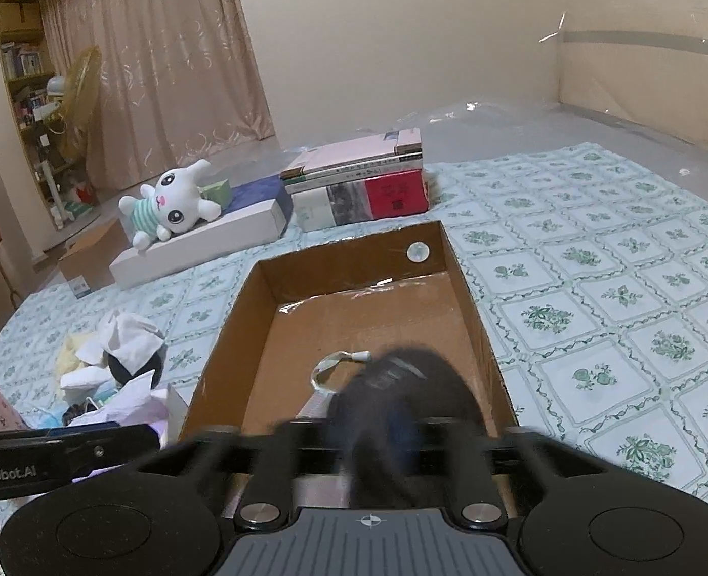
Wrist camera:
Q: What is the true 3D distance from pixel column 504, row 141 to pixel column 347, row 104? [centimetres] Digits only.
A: 66.7
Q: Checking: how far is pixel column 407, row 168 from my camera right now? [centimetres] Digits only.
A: 55.5
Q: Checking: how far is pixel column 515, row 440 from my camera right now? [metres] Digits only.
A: 0.078
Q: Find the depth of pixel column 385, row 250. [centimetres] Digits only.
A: 40.6
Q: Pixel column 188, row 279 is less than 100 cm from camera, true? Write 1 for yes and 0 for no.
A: 1
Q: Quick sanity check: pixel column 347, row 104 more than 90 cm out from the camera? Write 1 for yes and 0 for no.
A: 1
